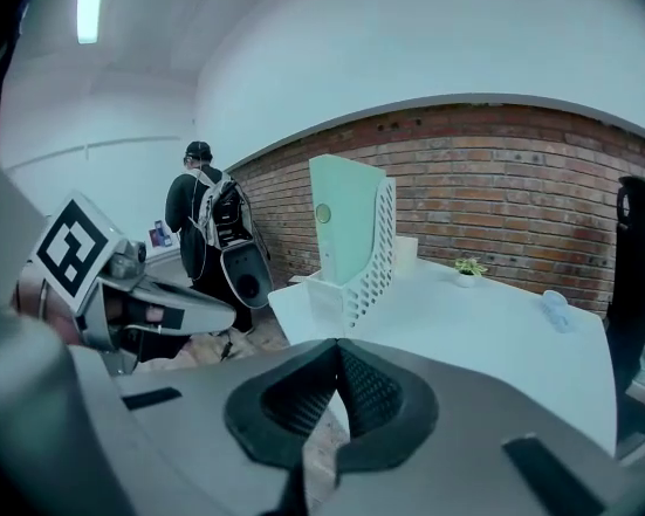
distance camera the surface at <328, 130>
about 36.4 inches
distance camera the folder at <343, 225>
about 11.2 inches
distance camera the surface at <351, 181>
about 11.3 inches
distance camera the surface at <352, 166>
about 11.2 inches
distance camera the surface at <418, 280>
about 20.5 inches
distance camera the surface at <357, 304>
about 13.2 inches
